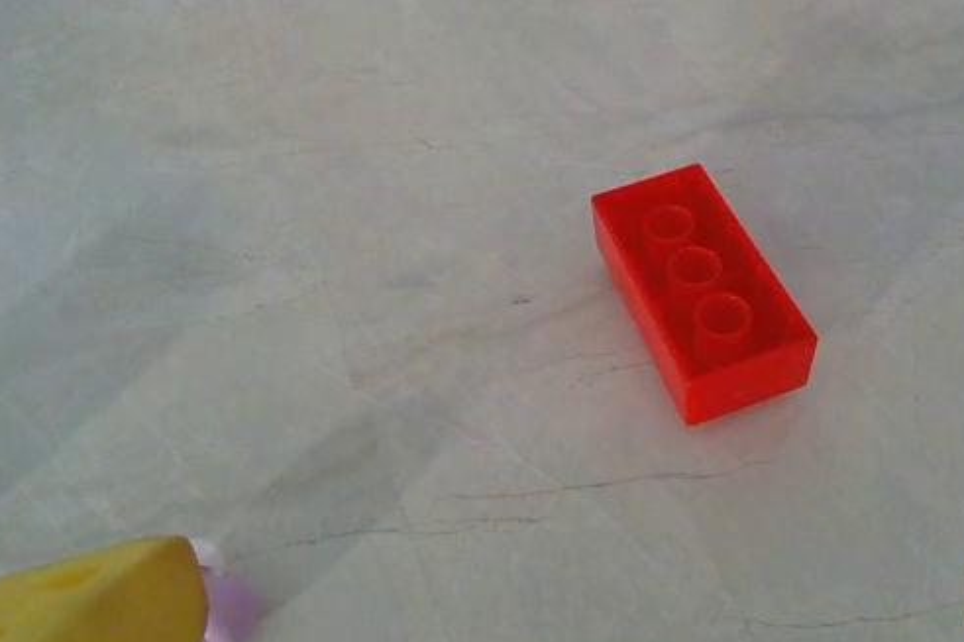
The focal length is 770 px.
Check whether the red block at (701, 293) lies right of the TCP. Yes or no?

Yes

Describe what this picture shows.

A red toy brick lies upside down on a pale marbled surface, with part of something yellow and something light purple at the bottom left corner.

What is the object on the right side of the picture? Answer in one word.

Brick

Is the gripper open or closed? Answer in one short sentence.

I can't tell from this picture whether the gripper is open or closed.

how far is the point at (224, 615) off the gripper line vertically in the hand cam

Down: 5.7 cm

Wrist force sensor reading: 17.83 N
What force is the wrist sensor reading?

17.83 N

